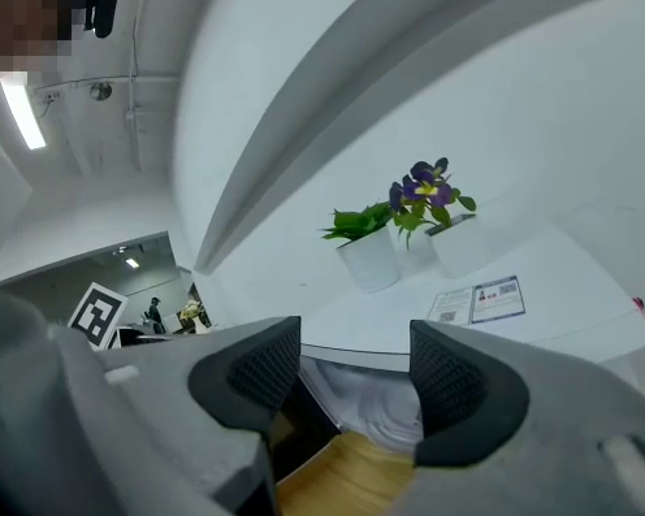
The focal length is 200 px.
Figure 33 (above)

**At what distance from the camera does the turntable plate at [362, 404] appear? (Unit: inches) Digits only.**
14.7

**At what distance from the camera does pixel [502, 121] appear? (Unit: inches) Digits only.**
8.3

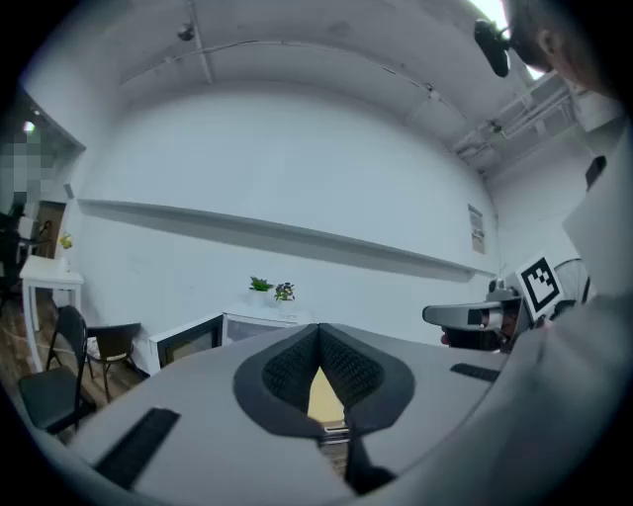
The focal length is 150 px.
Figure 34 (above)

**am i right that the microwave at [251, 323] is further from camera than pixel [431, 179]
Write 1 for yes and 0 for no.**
0

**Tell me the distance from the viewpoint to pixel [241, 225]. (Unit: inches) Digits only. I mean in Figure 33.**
44.0

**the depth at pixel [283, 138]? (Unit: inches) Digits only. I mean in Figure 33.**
22.5

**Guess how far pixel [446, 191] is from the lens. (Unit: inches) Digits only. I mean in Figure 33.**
7.3

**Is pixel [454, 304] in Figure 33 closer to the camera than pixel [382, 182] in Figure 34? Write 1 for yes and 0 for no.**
1

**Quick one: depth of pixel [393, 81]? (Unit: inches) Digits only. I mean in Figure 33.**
12.4

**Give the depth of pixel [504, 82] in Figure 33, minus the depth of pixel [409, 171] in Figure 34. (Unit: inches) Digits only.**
-36.2

